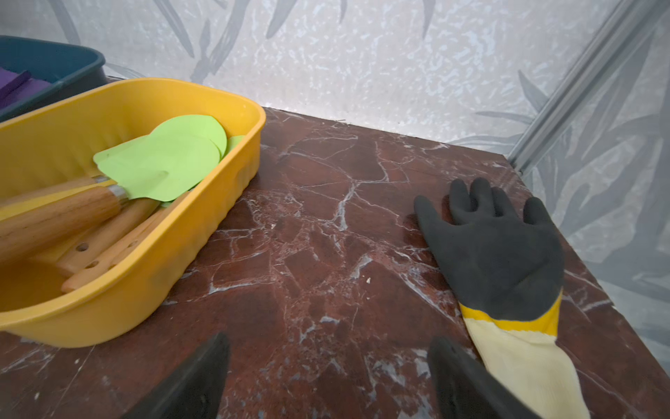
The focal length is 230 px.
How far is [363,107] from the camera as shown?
0.428 m

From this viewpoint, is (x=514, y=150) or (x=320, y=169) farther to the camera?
(x=514, y=150)

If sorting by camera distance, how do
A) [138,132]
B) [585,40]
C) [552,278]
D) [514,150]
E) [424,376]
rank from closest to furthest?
[424,376], [552,278], [138,132], [585,40], [514,150]

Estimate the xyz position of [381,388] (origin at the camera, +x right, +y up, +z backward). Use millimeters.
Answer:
(36, -110, -156)

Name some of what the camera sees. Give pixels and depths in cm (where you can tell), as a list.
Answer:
- yellow box (202, 232): 18.6 cm
- black glove (496, 246): 21.9 cm
- purple blade (22, 86)
- green shovels (170, 160): 23.7 cm

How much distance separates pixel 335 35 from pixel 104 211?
36.7 centimetres

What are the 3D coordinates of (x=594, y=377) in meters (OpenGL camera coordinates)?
(0.206, -0.119, -0.181)

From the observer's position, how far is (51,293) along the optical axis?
156 millimetres

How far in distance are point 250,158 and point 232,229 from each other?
2.66 inches

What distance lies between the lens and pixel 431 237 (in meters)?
0.225

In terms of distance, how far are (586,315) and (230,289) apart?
1.051ft

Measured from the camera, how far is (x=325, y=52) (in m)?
0.382

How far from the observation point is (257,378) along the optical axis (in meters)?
0.150

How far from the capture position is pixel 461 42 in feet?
1.181

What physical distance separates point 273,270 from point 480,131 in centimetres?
44.3

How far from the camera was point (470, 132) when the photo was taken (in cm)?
43.8

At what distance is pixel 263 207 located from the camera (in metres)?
0.249

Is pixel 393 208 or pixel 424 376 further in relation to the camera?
pixel 393 208
